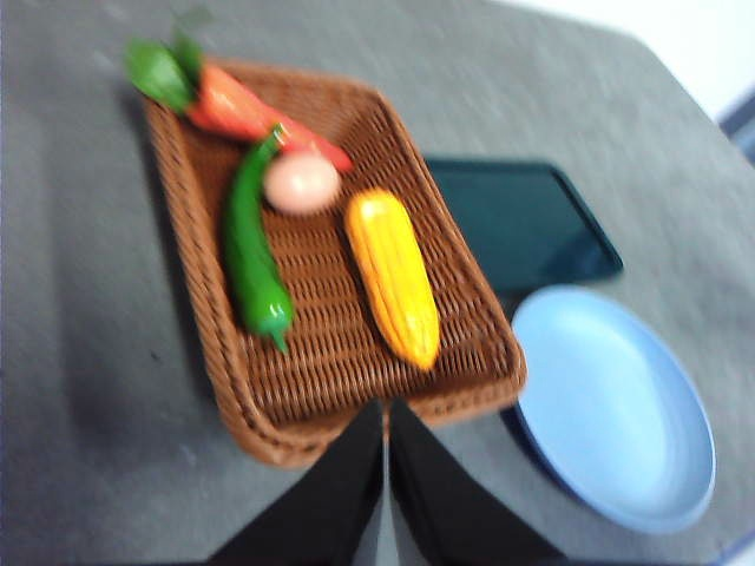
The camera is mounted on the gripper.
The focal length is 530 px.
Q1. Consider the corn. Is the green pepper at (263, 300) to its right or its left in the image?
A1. Left.

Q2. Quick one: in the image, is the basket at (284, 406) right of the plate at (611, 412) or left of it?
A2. Left.

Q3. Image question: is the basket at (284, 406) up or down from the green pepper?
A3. Down.

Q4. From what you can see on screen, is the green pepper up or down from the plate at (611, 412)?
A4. Up.

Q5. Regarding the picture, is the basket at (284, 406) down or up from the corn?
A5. Down.

